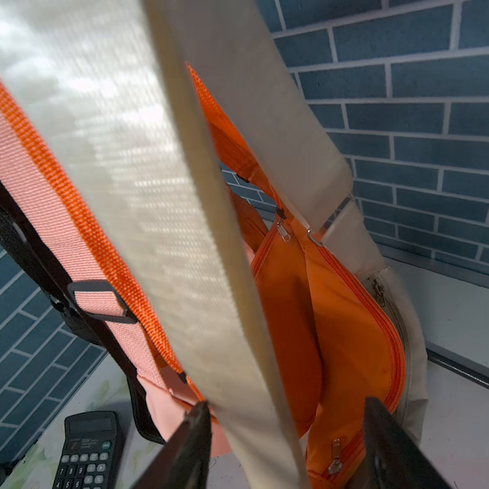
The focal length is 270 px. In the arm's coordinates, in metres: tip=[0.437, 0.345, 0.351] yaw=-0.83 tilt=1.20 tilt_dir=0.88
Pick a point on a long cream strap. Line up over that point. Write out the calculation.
Long cream strap: at (86, 62)
Spot straight below the gripper: (352, 467)
Gap right in the image ≈ -0.005 m
Gap up in the image ≈ 0.032 m
Image right, in the arm's axes = (cos(yaw), sin(yaw)) = (cos(-0.83), sin(-0.83)) = (0.675, -0.738)
Image up, in the arm's axes = (-sin(yaw), cos(yaw)) = (0.738, 0.675)
Move = gap right * image right + gap up * image up = -0.005 * (0.675, -0.738) + 0.032 * (0.738, 0.675) = (0.020, 0.025) m
Target = tip + move = (0.437, 0.345) + (0.020, 0.025) = (0.457, 0.370) m
Length of the move = sqrt(0.020^2 + 0.025^2) = 0.032 m
Lined up to begin with (within 0.02 m)? 0.032 >= 0.02, so no
